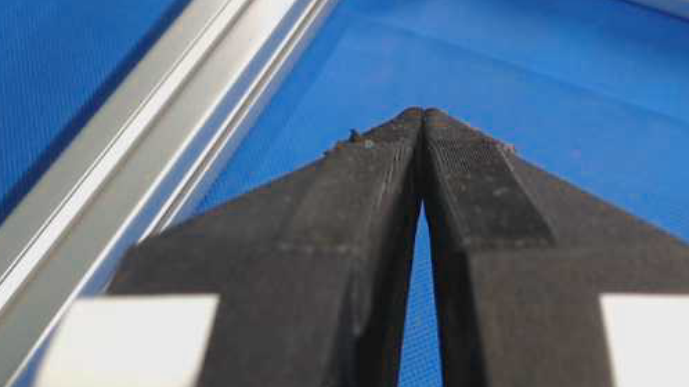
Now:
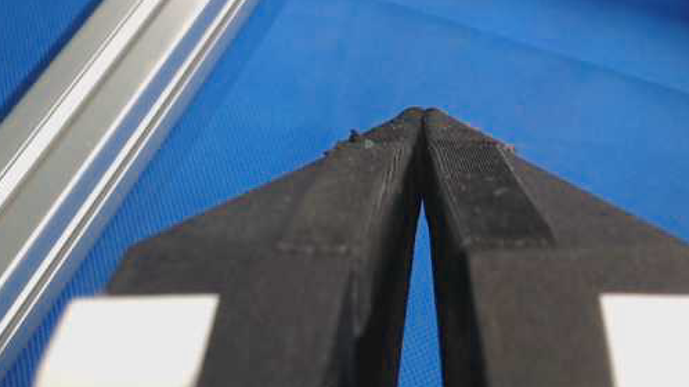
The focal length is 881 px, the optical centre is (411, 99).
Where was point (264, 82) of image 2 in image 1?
[319, 117]
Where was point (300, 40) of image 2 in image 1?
[355, 77]
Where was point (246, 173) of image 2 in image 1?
hidden
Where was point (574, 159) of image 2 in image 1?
[628, 205]
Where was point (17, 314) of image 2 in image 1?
hidden
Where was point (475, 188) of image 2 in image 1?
on the gripper
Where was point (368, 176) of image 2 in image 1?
on the gripper
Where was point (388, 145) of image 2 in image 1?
on the gripper
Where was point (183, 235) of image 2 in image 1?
on the gripper
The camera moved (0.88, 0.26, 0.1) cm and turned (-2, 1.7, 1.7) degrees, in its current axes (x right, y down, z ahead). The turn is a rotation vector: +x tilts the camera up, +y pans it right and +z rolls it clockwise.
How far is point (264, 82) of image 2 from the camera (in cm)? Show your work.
In image 1: (319, 117)
Lens distortion: small
Without the rotation = (319, 117) rotated by (2, -1.7, -1.7) degrees = (293, 89)
Parallax in x = 293 - 264 = 29 px
Pixels from centre = 293 - 411 = -118 px
Depth = (focal length · move right - pixels from centre · move ahead) / parallax = (881 · 0.88 - (-118) · 0.1) / 29 = (775.28 - (-11.8)) / 29 = 787.08 / 29 = 27.1 cm
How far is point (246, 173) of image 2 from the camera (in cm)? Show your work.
In image 1: hidden, so can't triangulate
Estimated depth ≈ 25.8 cm
